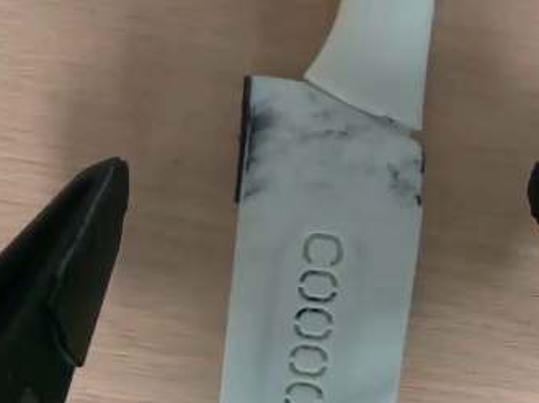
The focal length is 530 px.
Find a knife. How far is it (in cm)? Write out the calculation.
Pixel: (334, 162)
Edges: (238, 171), (420, 191)
Size in pixels = sqrt((420 - 238)^2 + (191 - 171)^2) = 183 px
True size: about 4.4 cm
Depth = focal length * true size / size in pixels = 530 * 4.4 / 183 = 12.7 cm
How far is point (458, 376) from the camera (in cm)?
15.0
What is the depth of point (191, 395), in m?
0.147
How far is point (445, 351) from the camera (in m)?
0.150
